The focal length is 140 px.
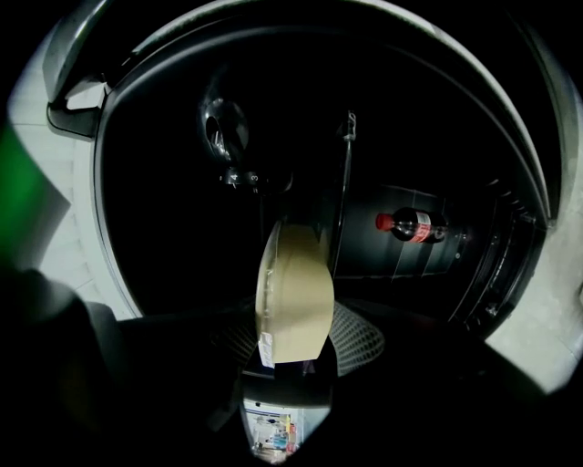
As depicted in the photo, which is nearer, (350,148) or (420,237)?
(350,148)

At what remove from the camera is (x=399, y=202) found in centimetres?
30.9

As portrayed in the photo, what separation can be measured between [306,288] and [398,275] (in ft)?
1.477

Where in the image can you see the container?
(264, 119)

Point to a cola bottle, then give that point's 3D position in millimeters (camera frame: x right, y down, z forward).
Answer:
(414, 226), at (204, -8, 188)

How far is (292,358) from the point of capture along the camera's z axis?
87mm

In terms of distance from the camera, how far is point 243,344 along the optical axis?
67mm

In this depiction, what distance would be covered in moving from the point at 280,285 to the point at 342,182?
78mm

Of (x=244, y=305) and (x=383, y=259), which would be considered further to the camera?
(x=383, y=259)

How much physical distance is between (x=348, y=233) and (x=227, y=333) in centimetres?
34.6

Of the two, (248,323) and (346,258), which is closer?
(248,323)

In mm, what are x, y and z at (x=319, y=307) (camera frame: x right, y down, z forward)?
(16, 48, 79)

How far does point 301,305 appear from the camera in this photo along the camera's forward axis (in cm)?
7.8

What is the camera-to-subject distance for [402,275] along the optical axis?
37.0cm

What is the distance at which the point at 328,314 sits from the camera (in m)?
0.079

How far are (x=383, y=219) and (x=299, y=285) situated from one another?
19.7 cm

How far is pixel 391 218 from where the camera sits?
0.664 feet

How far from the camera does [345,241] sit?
0.356m

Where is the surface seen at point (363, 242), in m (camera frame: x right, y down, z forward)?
(0.189, 0.030, 0.353)
